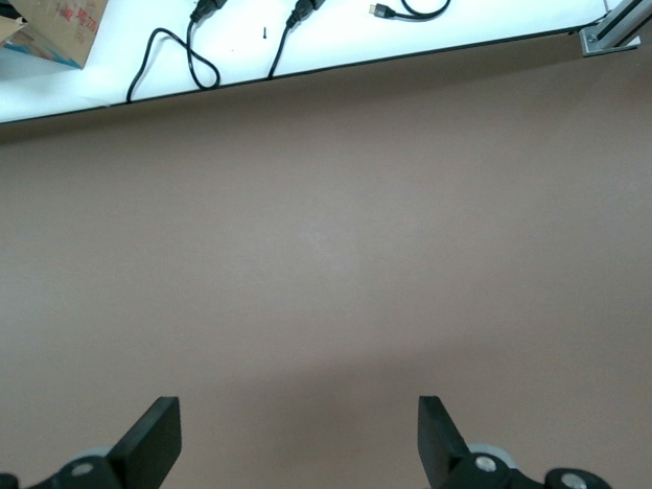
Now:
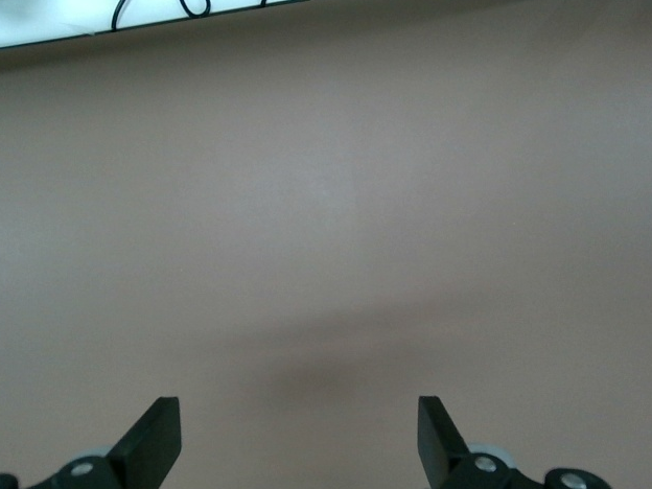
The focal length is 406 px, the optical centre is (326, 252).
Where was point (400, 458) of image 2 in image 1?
out of view
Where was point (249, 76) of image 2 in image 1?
[255, 143]
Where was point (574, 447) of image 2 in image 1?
out of view
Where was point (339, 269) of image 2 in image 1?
[343, 333]
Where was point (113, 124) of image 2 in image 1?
[122, 189]
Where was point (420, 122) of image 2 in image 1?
[423, 186]
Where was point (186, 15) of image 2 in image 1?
[197, 87]
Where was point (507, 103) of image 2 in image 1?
[509, 167]
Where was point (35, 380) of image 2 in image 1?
[24, 452]
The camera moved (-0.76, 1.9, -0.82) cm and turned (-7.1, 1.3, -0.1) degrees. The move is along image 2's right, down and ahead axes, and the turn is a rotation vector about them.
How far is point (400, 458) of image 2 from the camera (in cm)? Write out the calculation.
Match in image 1: out of view, so can't triangulate
Estimated depth ≈ 58.7 cm
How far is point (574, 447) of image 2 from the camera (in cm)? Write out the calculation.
Match in image 1: out of view, so can't triangulate
Estimated depth ≈ 57.9 cm
